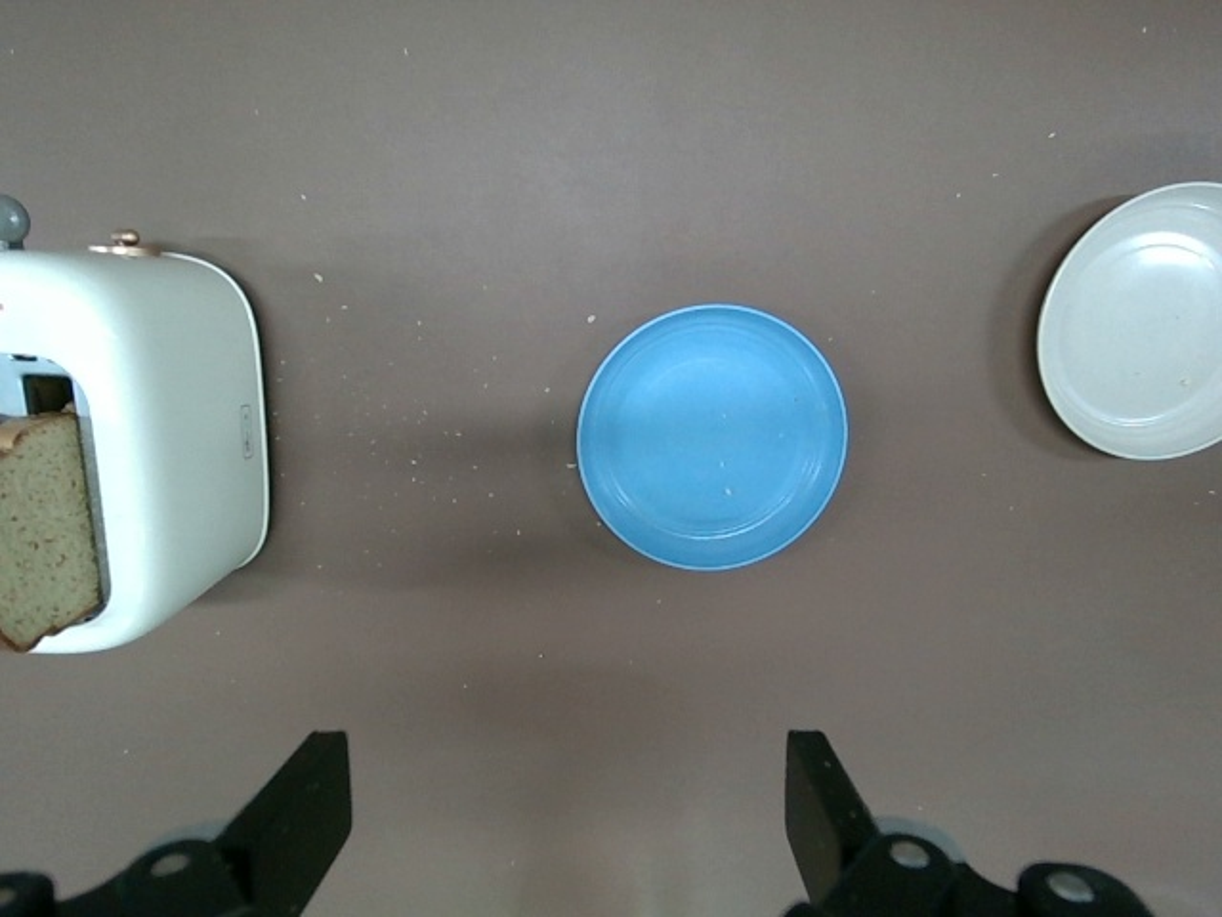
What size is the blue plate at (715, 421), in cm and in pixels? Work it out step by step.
Actual span ≈ 20.0 cm
Opposite edges: (577, 436), (846, 436)
Apparent span = 846 − 577 = 269 px
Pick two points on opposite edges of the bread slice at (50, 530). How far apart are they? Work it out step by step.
Actual span ≈ 11.1 cm
Opposite edges: (50, 415), (50, 633)
Apparent span = 633 − 415 = 218 px
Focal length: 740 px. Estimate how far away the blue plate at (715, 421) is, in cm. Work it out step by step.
Depth = focal length × actual span ÷ apparent span = 740 × 20.0 ÷ 269 = 55.0 cm
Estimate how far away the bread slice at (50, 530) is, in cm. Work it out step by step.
Depth = focal length × actual span ÷ apparent span = 740 × 11.1 ÷ 218 = 37.7 cm
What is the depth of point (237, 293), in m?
0.512
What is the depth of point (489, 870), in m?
0.657
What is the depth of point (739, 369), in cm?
54.8
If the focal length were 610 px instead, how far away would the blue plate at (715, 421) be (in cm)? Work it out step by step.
Depth = focal length × actual span ÷ apparent span = 610 × 20.0 ÷ 269 = 45.4 cm
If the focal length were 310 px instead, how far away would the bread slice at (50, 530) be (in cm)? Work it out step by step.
Depth = focal length × actual span ÷ apparent span = 310 × 11.1 ÷ 218 = 15.8 cm
